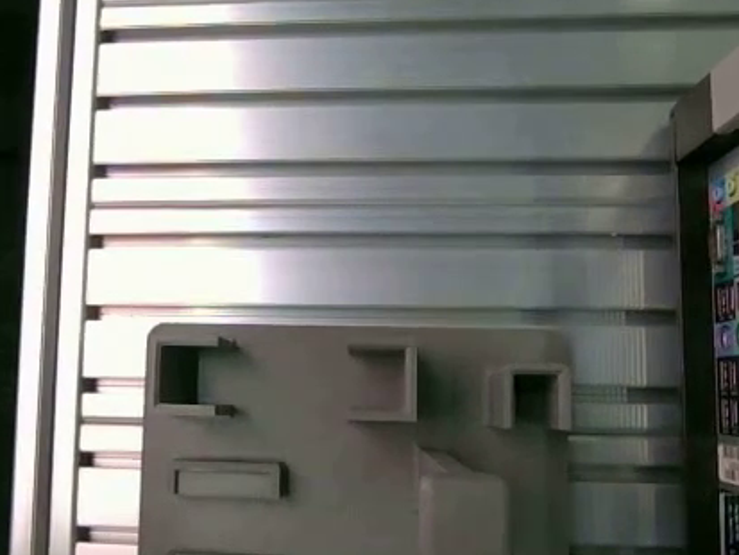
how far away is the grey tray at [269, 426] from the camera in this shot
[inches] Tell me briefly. In camera coordinates, the grey tray at [269, 426] has a depth of 14.2 in.
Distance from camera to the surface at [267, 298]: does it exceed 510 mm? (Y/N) N.
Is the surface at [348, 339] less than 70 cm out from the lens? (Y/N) Y.
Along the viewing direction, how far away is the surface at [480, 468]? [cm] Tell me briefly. In this image, the depth of the surface at [480, 468] is roughly 35.7 cm.
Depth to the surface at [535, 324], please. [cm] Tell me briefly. The estimated depth of the surface at [535, 324] from the camera is 37.5 cm.
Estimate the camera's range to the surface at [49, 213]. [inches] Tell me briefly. In this image, the depth of the surface at [49, 213] is roughly 15.1 in.
